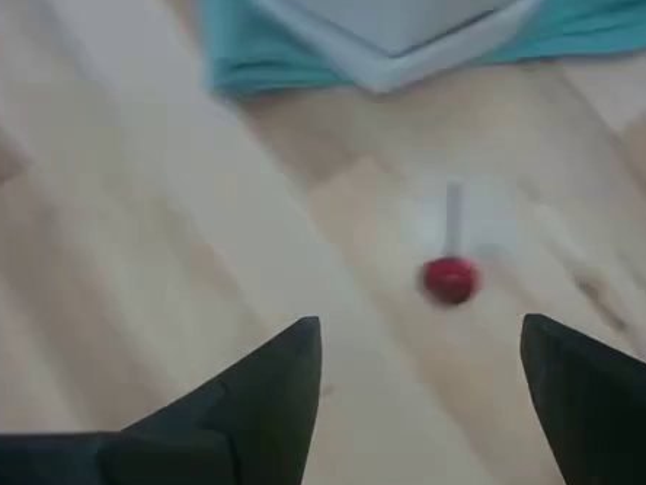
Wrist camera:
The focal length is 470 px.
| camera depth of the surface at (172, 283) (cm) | 21.4 |
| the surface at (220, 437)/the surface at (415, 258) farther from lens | surface at (415, 258) |
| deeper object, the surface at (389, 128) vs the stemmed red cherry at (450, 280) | surface at (389, 128) |
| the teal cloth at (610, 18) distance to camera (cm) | 19.6 |
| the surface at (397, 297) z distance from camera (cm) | 20.0 |
